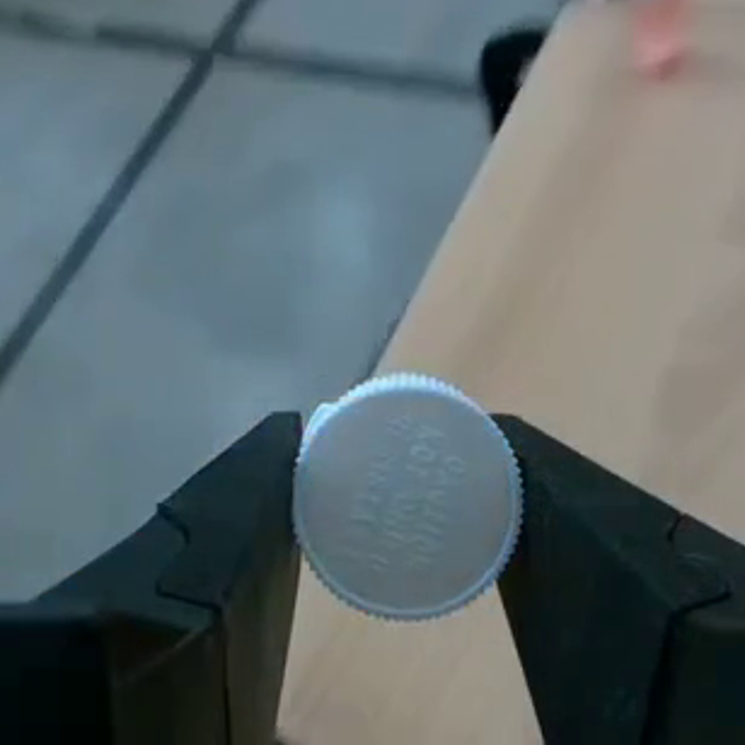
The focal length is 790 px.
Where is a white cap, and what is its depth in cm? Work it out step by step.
Location: (407, 494)
Edges: (407, 373), (407, 620)
Size in the image = 620 - 373 = 247 px
Actual size ≈ 2.8 cm
Distance = focal length × actual size / size in the image = 790 × 2.8 / 247 = 9.0 cm
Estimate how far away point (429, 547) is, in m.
0.088
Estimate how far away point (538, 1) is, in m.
1.841
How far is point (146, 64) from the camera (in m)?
2.222
